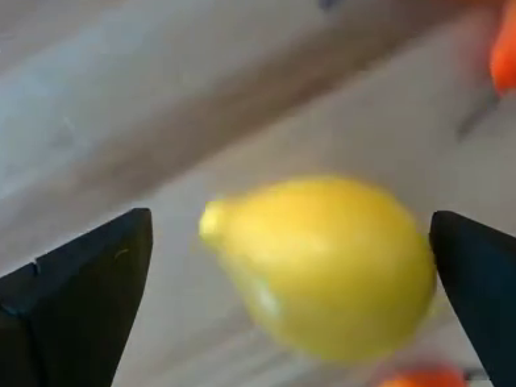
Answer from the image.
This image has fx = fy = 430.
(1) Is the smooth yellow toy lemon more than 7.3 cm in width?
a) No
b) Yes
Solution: a
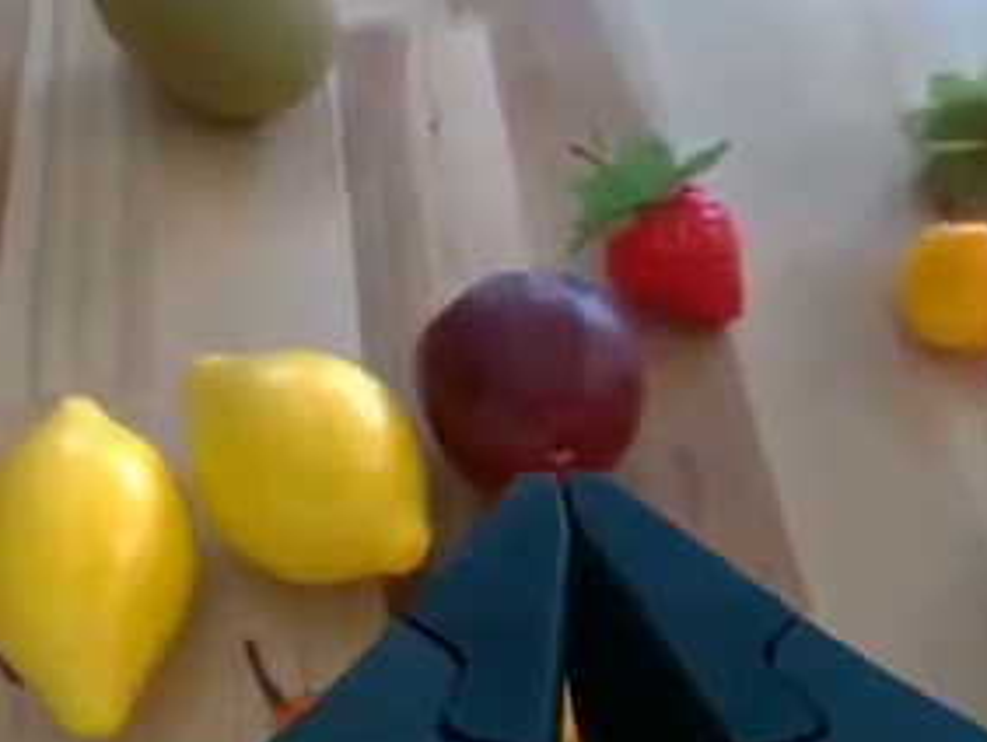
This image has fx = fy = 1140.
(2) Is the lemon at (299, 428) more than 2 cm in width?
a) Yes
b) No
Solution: a
